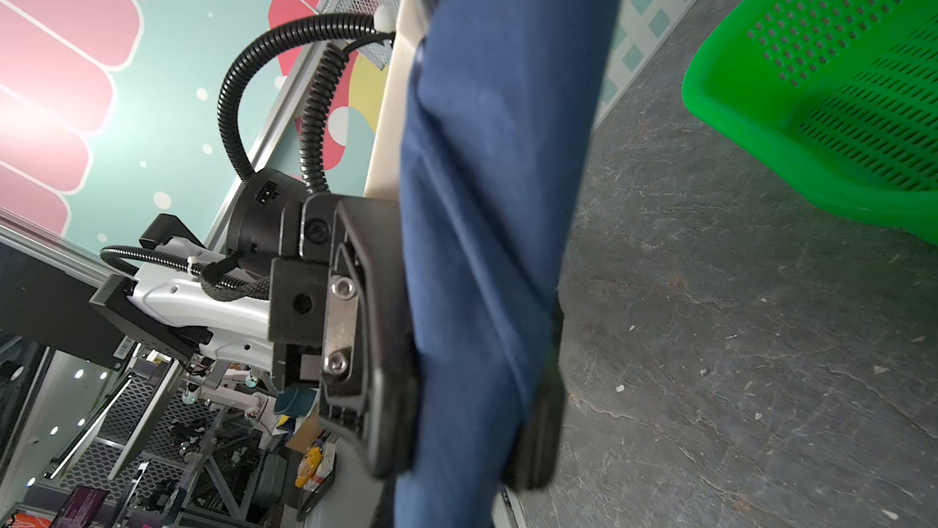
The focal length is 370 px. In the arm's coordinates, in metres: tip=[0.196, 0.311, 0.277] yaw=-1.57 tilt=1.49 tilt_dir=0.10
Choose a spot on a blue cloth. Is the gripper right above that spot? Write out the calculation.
Blue cloth: pixel (498, 100)
Going straight down, the gripper lands: below the image
Gap right in the image ≈ 0.073 m
Gap up in the image ≈ 0.002 m
Image right, in the arm's axes = (cos(yaw), sin(yaw)) = (cos(-1.57), sin(-1.57)) = (0.001, -1.000)
Image up, in the arm's axes = (-sin(yaw), cos(yaw)) = (1.000, 0.001)
Move = gap right × image right + gap up × image up = 0.073 × (0.001, -1.000) + 0.002 × (1.000, 0.001) = (0.002, -0.073) m
Goal = tip + move = (0.196, 0.311) + (0.002, -0.073) = (0.198, 0.238) m
Distance to move = √(0.002² + (-0.073)²) = 0.073 m
Lined up (within 0.02 m)? 0.073 ≥ 0.02, so no
